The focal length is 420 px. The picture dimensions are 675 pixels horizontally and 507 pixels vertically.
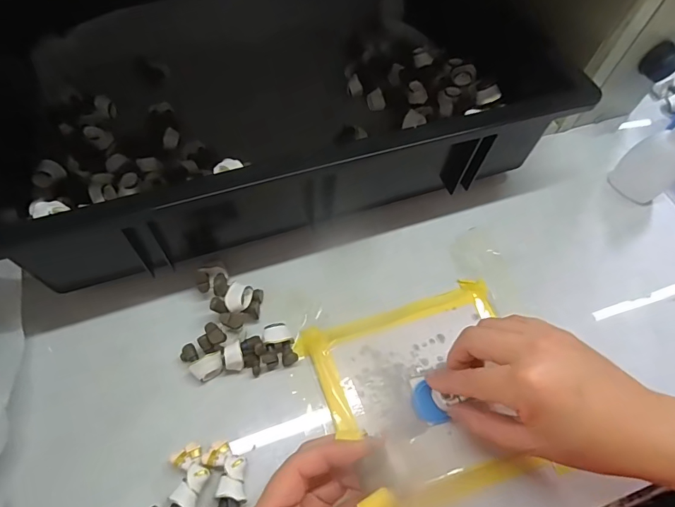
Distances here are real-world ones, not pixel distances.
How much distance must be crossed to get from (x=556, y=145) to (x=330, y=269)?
0.265 m

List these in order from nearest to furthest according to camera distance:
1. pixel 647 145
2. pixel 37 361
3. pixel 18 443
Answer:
pixel 18 443 < pixel 37 361 < pixel 647 145

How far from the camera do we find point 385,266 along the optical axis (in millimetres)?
360

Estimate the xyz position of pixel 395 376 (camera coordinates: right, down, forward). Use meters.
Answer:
(0.043, 0.090, 0.312)

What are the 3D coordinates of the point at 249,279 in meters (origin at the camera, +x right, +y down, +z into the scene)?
(-0.071, 0.021, 0.342)

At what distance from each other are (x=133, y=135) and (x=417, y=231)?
0.266 meters

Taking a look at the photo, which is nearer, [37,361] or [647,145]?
[37,361]

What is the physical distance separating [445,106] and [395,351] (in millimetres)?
243

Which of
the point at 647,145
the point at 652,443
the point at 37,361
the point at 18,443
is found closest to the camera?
the point at 652,443

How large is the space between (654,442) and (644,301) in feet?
0.581

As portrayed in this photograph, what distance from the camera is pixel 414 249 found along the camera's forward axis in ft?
1.203

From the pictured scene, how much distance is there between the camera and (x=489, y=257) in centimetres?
37.1

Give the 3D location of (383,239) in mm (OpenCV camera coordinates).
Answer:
(40, -12, 373)

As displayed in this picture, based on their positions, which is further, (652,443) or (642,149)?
(642,149)

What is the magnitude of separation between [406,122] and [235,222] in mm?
177

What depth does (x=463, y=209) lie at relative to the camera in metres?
0.386

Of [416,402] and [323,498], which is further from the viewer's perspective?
[416,402]

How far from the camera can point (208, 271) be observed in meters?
0.328

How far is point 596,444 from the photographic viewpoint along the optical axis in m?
0.234

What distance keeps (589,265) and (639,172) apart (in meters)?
0.105

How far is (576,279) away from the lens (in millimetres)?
372

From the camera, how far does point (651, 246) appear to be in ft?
1.279

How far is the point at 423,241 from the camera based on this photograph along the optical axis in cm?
37.1
